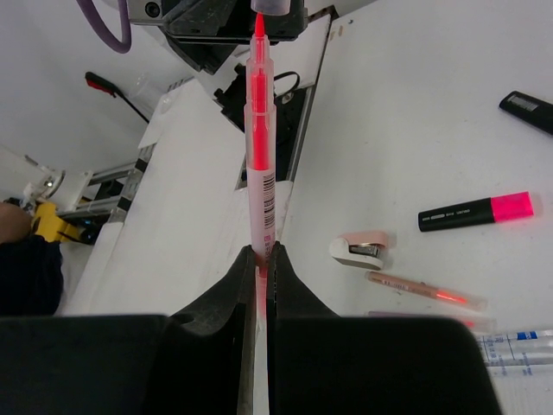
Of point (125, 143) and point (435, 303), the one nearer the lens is point (435, 303).
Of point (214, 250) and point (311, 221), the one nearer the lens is point (311, 221).
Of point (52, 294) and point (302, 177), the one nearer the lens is point (302, 177).
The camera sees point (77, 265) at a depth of 112.4 centimeters.
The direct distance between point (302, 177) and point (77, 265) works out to 94.5 centimeters.
